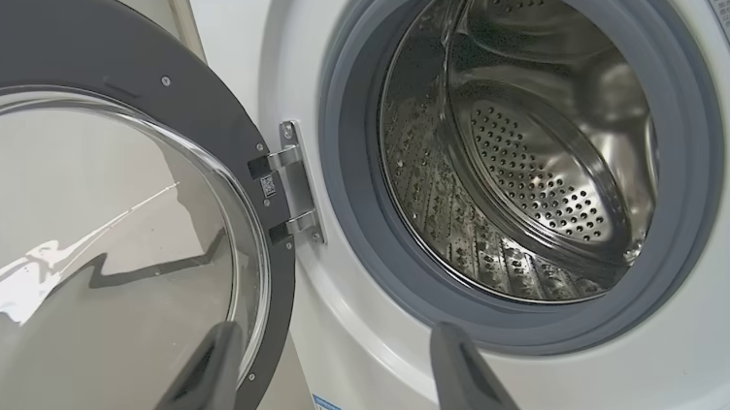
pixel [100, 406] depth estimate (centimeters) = 34
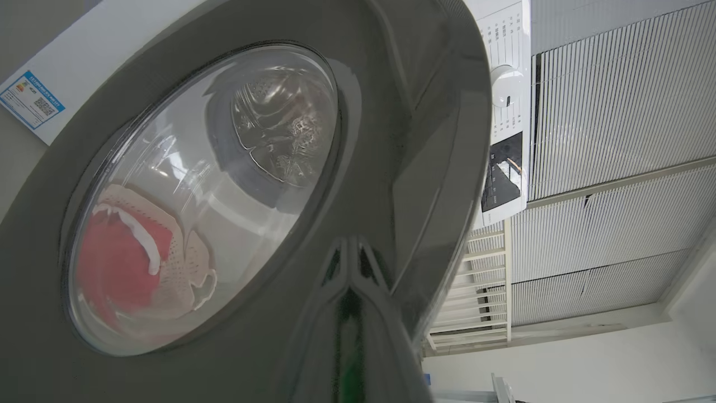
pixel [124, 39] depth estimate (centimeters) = 31
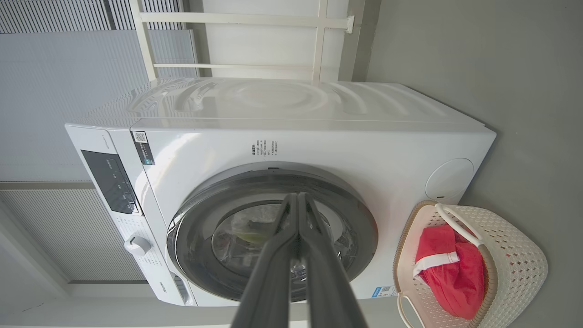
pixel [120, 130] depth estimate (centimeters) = 38
